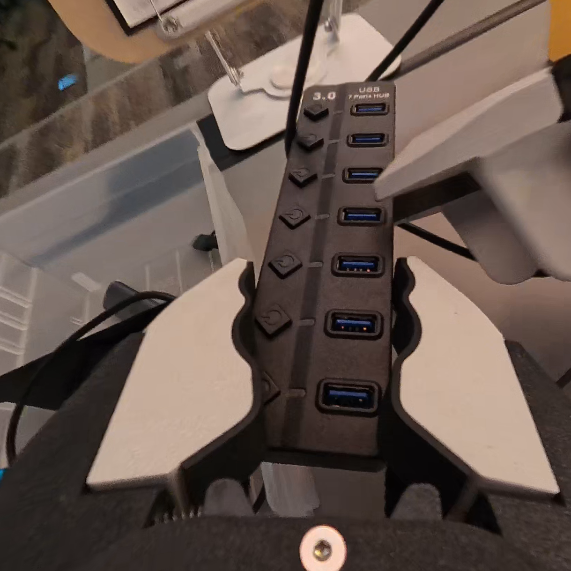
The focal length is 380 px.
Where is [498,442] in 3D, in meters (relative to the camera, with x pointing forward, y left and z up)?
(0.063, -0.038, -0.028)

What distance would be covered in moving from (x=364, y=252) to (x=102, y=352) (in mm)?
222

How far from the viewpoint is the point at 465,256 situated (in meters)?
0.268

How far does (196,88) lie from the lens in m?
2.110

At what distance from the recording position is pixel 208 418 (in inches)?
2.86

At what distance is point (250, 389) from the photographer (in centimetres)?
7.8

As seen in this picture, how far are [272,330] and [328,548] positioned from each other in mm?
67

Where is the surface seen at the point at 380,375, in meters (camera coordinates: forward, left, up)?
(0.102, -0.027, -0.025)

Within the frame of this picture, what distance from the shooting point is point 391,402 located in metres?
0.073

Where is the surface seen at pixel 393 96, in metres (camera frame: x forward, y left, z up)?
(0.166, -0.049, 0.085)

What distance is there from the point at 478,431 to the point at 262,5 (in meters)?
2.841

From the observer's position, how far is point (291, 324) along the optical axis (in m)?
0.116

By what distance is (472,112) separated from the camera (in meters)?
0.104

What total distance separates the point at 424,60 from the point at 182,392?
45.6 centimetres

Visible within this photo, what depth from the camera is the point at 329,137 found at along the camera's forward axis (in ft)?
0.528

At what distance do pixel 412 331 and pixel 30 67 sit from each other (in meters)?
4.229

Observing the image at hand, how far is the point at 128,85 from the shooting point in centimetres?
245.4
